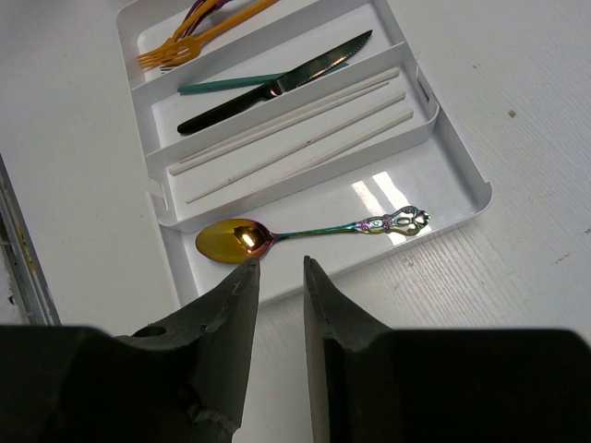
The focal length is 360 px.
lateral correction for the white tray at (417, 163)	right
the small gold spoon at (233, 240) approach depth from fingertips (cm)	11.1
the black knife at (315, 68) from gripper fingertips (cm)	26.9
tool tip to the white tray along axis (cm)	16.4
